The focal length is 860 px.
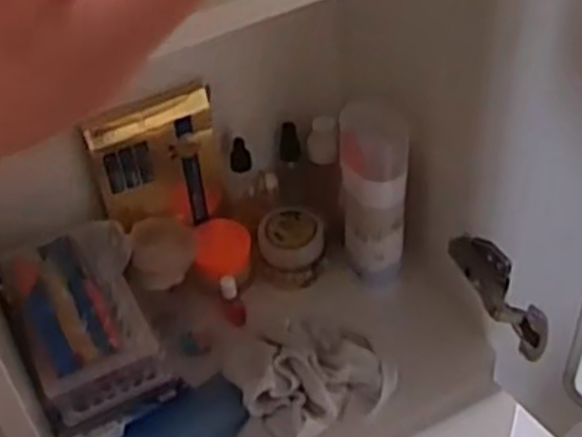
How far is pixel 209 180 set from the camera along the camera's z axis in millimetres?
853

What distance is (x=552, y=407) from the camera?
0.709 meters

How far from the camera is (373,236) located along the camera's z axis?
2.553ft

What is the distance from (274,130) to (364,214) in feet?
0.451

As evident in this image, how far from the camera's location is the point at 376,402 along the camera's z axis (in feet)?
2.444

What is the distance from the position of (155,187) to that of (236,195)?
8.4 cm

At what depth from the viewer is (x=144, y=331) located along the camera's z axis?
726mm

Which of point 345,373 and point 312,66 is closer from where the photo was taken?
point 345,373

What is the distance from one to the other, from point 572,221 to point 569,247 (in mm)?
25

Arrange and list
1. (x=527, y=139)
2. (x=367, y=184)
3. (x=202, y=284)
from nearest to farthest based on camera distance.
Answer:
(x=527, y=139) → (x=367, y=184) → (x=202, y=284)

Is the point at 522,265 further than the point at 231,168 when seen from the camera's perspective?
No

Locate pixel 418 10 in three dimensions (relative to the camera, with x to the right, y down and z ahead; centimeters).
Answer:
(11.8, -19.2, 79.8)

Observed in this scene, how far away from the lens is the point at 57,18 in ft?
0.578

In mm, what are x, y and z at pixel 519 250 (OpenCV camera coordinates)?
(174, 24, 665)

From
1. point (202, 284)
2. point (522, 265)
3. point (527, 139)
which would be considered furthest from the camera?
point (202, 284)

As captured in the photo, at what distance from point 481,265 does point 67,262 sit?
348mm

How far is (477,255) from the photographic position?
724mm

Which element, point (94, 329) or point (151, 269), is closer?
point (94, 329)

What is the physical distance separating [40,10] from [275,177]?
27.22 inches

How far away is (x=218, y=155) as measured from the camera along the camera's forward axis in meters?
0.843

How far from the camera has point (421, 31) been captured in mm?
800

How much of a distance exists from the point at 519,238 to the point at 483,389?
0.542 ft

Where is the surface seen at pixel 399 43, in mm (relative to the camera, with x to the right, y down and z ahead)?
(103, -166, 813)
